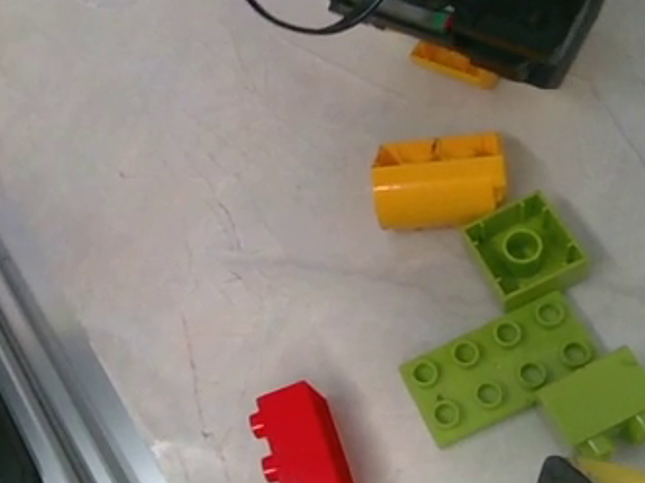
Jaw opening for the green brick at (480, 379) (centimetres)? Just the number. 3.1
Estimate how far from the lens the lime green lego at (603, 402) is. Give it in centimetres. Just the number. 23.1
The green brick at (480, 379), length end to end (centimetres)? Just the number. 6.4
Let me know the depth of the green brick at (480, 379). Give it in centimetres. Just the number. 26.6
